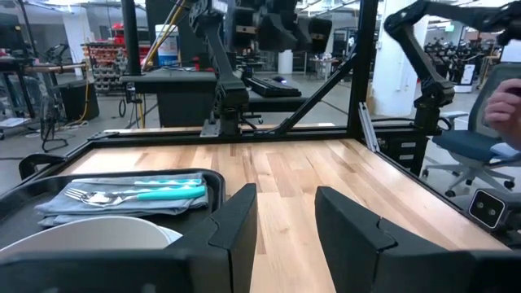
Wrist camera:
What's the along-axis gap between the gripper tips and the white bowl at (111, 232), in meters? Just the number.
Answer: 0.135
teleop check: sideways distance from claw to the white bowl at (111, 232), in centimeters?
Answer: 17.3 to the left
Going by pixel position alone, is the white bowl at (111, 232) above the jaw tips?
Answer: no
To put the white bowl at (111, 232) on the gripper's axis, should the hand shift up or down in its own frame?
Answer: down
